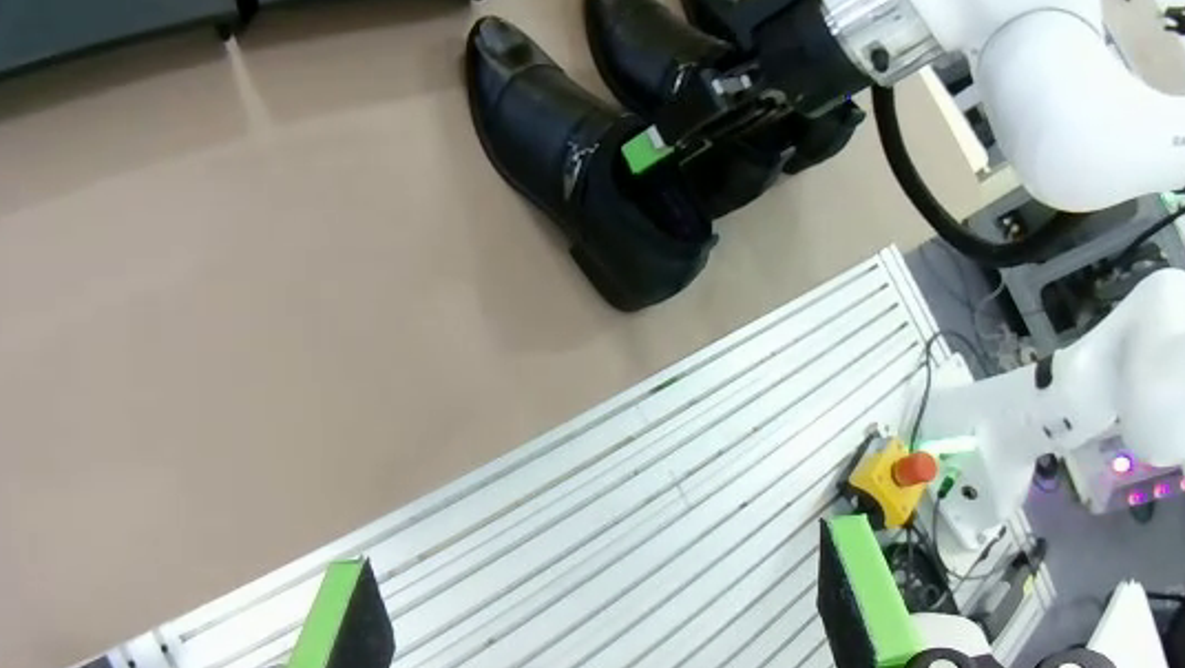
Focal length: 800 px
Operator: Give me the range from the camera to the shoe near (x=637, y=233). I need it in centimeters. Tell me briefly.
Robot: The camera is separated from the shoe near (x=637, y=233) by 57.9 cm.
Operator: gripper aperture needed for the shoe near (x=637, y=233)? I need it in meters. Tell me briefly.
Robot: Width-wise, the shoe near (x=637, y=233) comes in at 0.097 m.
